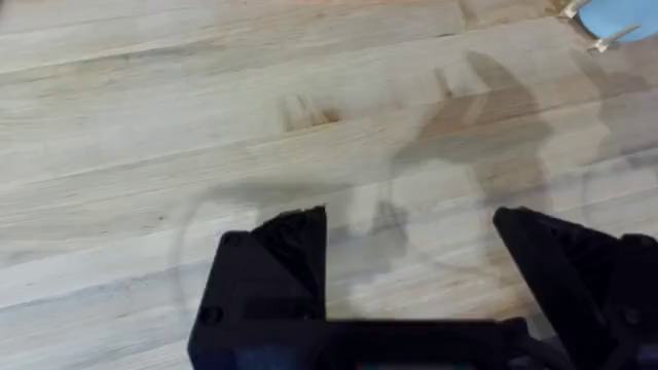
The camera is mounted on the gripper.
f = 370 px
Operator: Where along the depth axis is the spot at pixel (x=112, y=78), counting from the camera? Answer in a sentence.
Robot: The range from the camera to the spot at pixel (x=112, y=78) is 0.469 m.
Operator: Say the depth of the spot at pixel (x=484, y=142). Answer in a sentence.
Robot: The distance between the lens and the spot at pixel (x=484, y=142) is 0.529 m.
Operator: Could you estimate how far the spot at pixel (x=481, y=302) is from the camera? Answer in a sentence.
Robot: Along the camera's viewing axis, the spot at pixel (x=481, y=302) is 0.517 m out.
